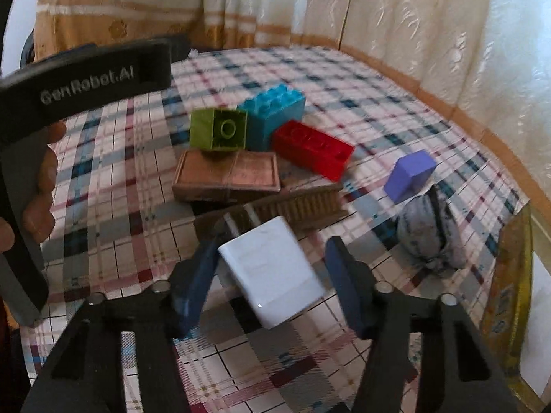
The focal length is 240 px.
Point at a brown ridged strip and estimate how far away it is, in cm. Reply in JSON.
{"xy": [287, 207], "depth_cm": 13.9}
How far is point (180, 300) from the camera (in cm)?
6.7
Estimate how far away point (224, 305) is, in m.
0.114
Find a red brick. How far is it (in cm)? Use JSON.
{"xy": [312, 148], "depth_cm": 18.6}
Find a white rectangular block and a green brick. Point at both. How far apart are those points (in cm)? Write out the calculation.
White rectangular block: at (272, 272), depth ~ 10.5 cm
Green brick: at (218, 130), depth ~ 16.5 cm
Difference in the image plane ~ 8.8 cm
Depth difference = 16.5 - 10.5 = 6.0 cm
Distance = sqrt(difference in the image plane**2 + depth difference**2) = sqrt(8.8**2 + 6.0**2) = 10.7 cm
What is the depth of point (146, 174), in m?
0.174
